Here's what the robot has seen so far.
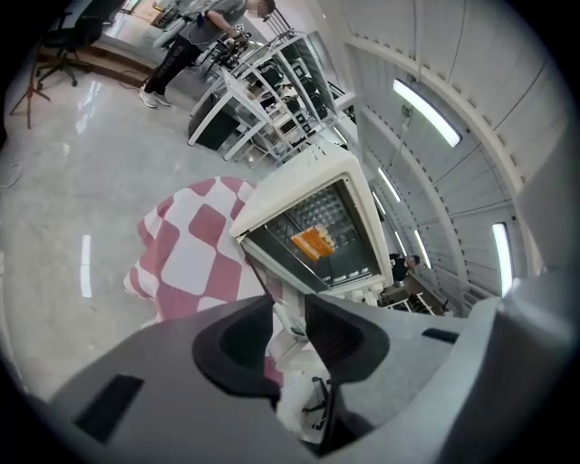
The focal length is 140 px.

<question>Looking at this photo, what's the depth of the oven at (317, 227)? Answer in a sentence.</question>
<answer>The z-distance from the camera to the oven at (317, 227) is 30.0 cm.</answer>
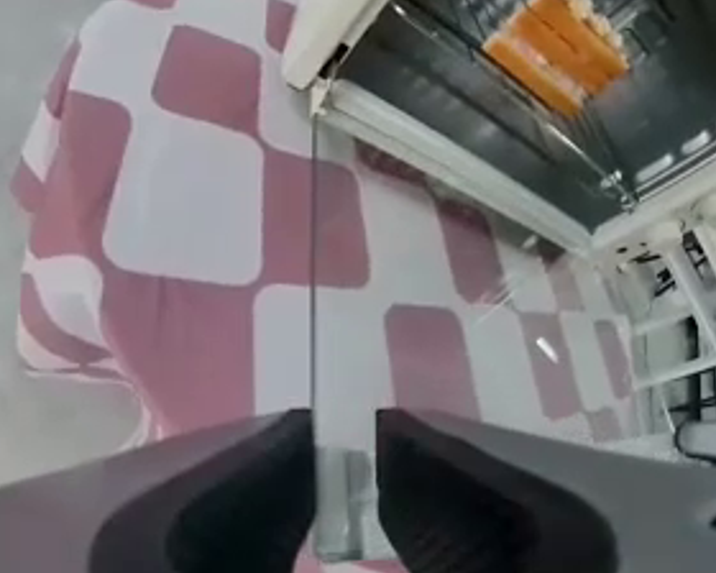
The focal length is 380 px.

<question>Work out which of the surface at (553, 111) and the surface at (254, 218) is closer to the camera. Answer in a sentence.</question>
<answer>In the comparison between the surface at (553, 111) and the surface at (254, 218), the closer to the camera is the surface at (254, 218).</answer>
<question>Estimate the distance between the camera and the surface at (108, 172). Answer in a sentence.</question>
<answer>The z-distance from the camera to the surface at (108, 172) is 14.8 cm.</answer>
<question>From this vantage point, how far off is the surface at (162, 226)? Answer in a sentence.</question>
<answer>In this image, the depth of the surface at (162, 226) is roughly 15.7 cm.</answer>
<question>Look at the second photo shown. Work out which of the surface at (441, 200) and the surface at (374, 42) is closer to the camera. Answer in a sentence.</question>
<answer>Between the surface at (374, 42) and the surface at (441, 200), the nearer to the camera turns out to be the surface at (374, 42).</answer>
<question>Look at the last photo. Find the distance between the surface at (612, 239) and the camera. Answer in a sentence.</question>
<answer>The surface at (612, 239) lies at roughly 35.9 cm from the camera.</answer>
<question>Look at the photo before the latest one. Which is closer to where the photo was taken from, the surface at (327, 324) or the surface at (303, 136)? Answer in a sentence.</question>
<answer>Out of the surface at (327, 324) and the surface at (303, 136), closest to the camera is the surface at (327, 324).</answer>
